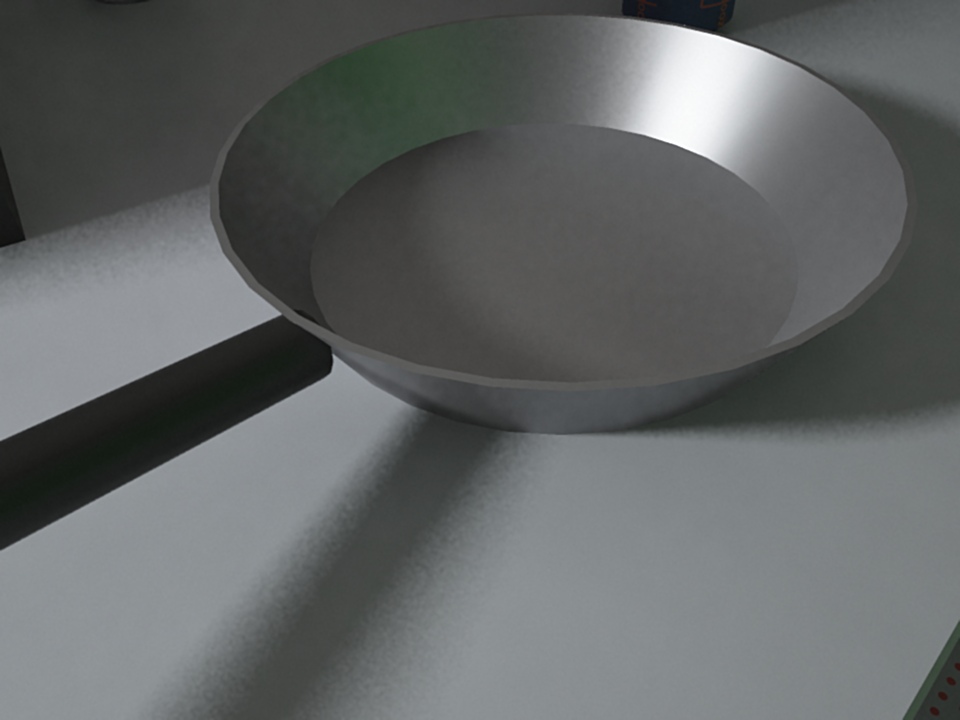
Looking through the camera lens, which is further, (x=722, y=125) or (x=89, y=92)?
(x=89, y=92)

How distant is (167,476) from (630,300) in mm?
165

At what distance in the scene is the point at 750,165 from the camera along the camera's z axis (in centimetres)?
34.4

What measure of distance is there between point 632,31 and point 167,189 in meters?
0.219

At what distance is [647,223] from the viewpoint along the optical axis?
32.7 centimetres

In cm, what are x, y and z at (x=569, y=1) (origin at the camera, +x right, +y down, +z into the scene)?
(5.5, -21.9, 50.2)

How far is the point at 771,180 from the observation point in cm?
33.5

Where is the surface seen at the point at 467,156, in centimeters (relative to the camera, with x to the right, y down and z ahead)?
(-0.6, -9.1, 36.8)

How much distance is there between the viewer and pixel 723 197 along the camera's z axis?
338 millimetres

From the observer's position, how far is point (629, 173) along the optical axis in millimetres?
353

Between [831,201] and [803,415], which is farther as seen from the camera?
[831,201]

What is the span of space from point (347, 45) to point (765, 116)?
0.244 metres

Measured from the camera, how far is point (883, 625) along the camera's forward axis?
0.678 feet

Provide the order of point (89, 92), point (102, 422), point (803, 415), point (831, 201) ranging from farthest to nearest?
point (89, 92) → point (831, 201) → point (803, 415) → point (102, 422)

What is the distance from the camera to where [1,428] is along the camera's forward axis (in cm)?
26.4

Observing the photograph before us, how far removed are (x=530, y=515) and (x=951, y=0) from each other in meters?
0.445

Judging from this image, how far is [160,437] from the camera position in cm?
19.8

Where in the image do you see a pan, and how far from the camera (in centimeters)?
(513, 239), 32.2 centimeters
